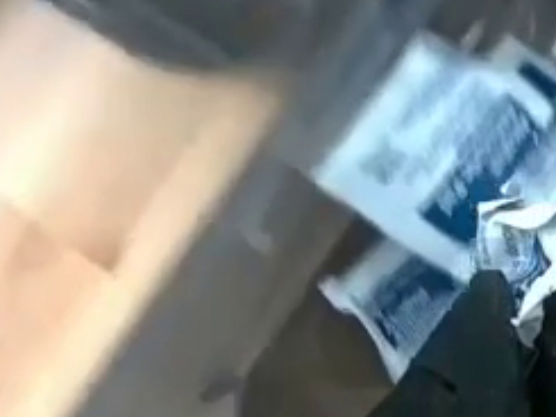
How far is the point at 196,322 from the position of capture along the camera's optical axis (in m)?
0.22

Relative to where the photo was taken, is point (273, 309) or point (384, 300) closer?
point (384, 300)

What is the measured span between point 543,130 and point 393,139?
4.1 centimetres

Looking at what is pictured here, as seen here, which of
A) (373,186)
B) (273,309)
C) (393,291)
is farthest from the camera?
(273,309)

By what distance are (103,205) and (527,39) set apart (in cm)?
13.1

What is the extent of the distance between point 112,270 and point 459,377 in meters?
0.17

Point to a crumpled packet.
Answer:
(525, 248)

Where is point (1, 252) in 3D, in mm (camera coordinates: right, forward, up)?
(-77, 238, -12)

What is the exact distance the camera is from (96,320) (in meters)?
0.23

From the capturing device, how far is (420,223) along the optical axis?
0.17m

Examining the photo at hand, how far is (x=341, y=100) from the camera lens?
0.17 metres

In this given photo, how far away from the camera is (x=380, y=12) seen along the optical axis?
15.0cm

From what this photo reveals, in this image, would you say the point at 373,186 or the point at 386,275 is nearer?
the point at 373,186

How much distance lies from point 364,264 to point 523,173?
49 millimetres

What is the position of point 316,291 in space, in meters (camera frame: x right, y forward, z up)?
(0.012, 0.211, -0.023)

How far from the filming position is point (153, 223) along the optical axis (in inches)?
8.87

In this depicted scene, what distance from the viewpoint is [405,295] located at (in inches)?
7.48

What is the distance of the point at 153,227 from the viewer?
0.23 m
